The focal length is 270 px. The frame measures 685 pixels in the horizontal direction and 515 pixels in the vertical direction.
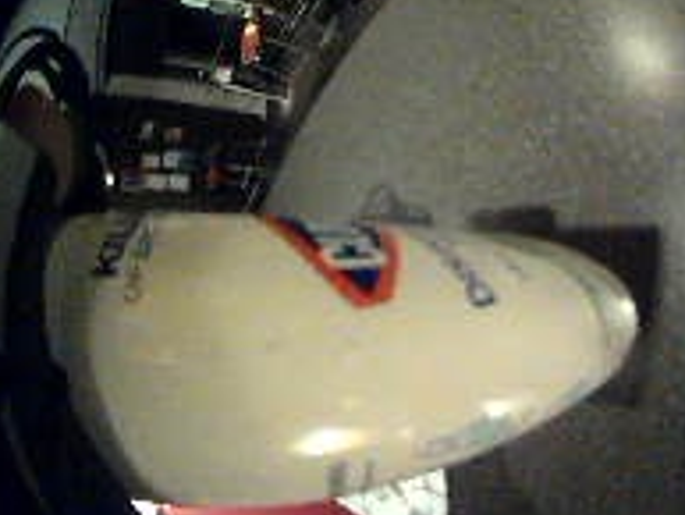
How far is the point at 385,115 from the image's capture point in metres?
0.227

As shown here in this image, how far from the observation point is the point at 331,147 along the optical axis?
31.1cm

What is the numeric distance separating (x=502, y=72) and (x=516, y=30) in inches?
1.35

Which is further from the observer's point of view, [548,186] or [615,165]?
[548,186]

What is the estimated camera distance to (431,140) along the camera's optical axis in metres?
0.185

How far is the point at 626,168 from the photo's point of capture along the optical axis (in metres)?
0.077

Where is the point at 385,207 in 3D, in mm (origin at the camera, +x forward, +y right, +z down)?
(234, 37, -44)

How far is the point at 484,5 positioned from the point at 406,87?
0.097m

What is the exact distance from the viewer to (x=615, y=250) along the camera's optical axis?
87 mm

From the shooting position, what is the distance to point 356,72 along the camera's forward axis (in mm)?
265

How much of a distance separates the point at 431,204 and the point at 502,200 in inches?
2.28

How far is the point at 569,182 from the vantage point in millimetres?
104

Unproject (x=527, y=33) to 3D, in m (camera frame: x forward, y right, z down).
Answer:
(0.105, 0.112, -0.140)

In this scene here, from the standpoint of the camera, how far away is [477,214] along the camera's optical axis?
0.157 meters

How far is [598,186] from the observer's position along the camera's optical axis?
0.091 metres

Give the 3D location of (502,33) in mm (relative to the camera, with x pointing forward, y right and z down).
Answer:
(119, 102, -150)

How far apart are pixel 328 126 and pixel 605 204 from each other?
308 millimetres

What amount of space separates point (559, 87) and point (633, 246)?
0.319 feet

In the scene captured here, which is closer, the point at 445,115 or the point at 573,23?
the point at 573,23

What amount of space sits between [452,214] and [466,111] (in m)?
0.074
